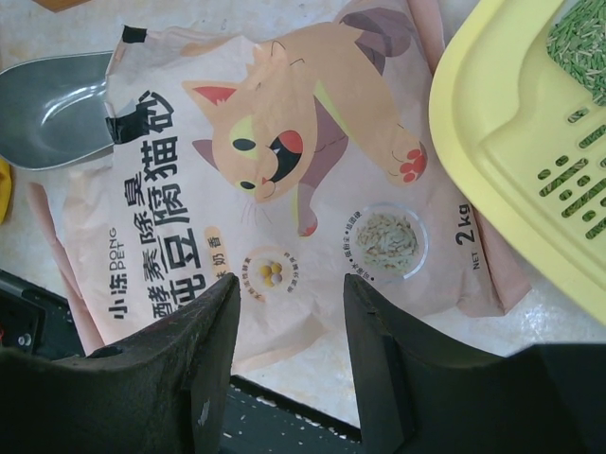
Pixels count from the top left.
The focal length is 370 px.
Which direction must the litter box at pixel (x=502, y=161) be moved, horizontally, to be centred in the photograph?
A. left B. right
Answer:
A. left
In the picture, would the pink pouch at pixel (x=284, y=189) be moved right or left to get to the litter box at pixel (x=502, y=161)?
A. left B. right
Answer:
B. right
